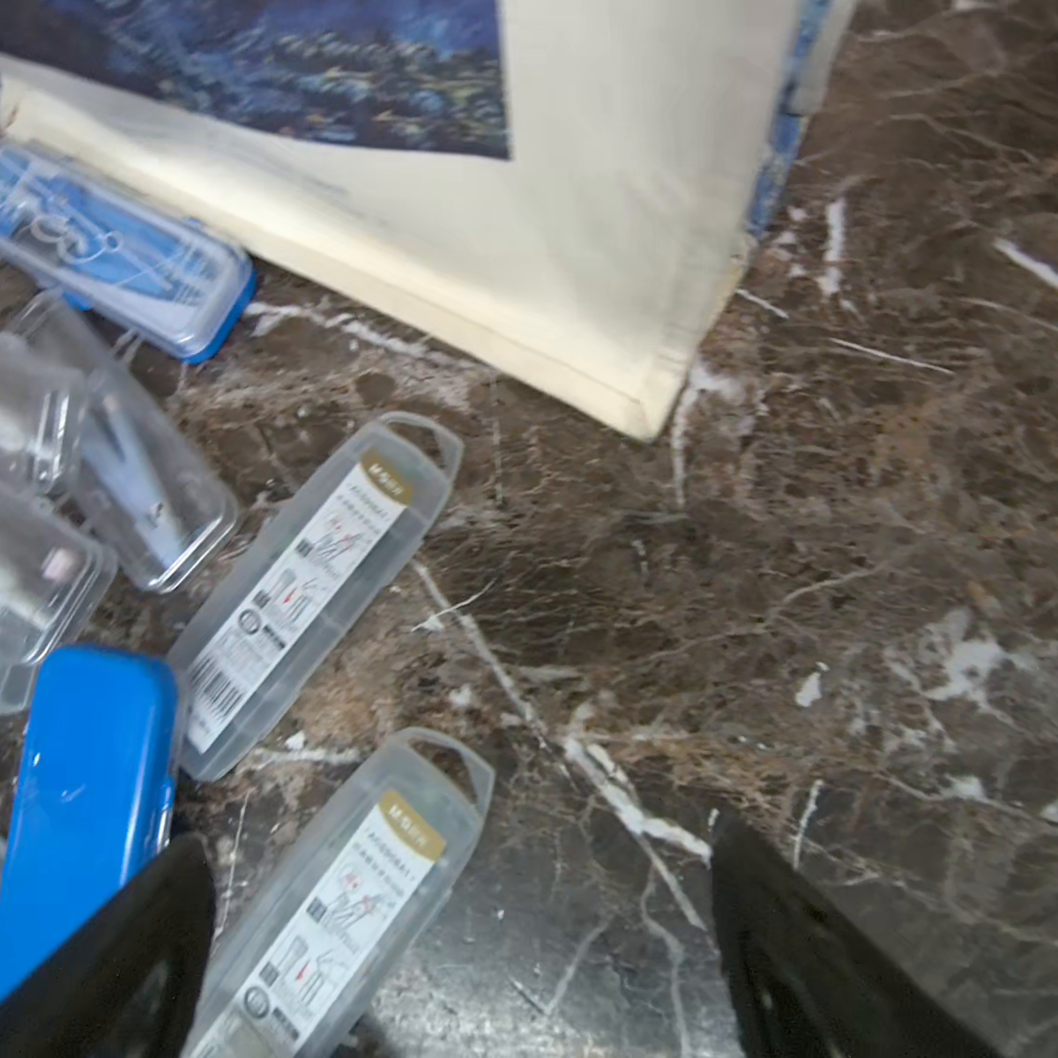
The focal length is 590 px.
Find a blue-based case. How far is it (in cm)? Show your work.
Pixel: (136, 262)
Opposite edges: (74, 303), (130, 194)
Apparent size = √((130 - 74)² + (303 - 194)²) = 123 px
Real size ≈ 5.2 cm
Distance = focal length · real size / apparent size = 590 · 5.2 / 123 = 24.9 cm
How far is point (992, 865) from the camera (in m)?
0.17
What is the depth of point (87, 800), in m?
0.19
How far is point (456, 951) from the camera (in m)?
0.19
